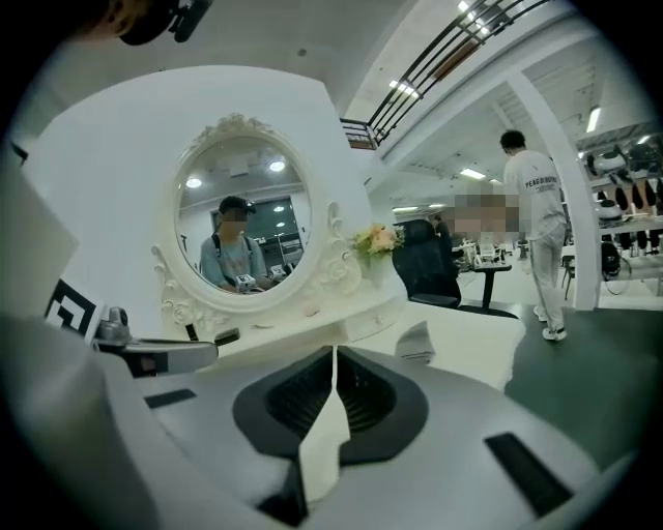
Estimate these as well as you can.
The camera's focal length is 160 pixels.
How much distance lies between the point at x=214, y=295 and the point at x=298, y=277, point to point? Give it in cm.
24.4 cm
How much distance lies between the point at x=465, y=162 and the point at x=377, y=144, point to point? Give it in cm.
198.0 cm
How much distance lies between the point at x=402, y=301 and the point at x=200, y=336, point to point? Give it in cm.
64.1 cm
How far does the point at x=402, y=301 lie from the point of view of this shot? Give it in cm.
49.6 cm
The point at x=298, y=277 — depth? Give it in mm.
450 mm
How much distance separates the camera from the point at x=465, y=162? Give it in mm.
2372 mm
